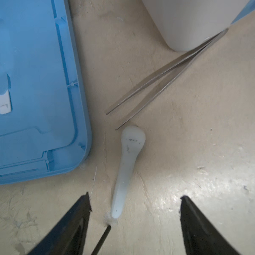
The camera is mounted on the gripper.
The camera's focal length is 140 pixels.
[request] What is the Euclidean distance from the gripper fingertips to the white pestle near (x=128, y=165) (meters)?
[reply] Approx. 0.054 m.
